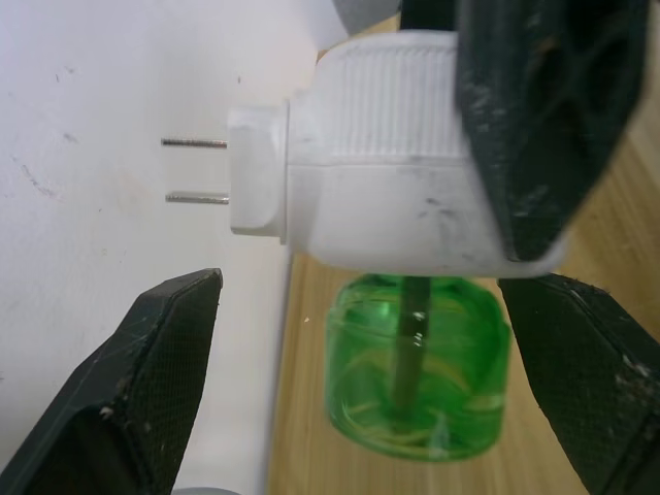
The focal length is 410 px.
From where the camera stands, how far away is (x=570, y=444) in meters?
0.071

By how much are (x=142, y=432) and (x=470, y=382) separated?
2.99 inches

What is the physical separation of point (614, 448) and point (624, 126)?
50 mm

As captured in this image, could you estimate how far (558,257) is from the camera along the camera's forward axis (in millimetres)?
67

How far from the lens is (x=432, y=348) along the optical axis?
100 millimetres

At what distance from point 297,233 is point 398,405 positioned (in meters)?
0.058

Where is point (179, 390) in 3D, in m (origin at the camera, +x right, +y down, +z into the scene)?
(-0.028, 0.027, 0.075)

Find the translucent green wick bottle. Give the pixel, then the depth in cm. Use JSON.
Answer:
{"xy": [418, 367], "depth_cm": 10.1}

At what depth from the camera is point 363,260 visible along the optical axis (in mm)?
70

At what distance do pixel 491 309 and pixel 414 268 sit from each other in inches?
1.79

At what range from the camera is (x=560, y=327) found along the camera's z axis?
76mm

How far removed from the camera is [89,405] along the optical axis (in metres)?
0.057

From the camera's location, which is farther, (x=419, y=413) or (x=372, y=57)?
(x=419, y=413)

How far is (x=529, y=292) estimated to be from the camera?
0.281 feet

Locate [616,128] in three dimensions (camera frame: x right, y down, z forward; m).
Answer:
(0.043, -0.018, 0.061)

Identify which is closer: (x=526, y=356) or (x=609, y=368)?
(x=609, y=368)

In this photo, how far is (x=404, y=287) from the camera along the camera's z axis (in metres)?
0.096

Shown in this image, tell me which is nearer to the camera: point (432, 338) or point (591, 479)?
point (591, 479)
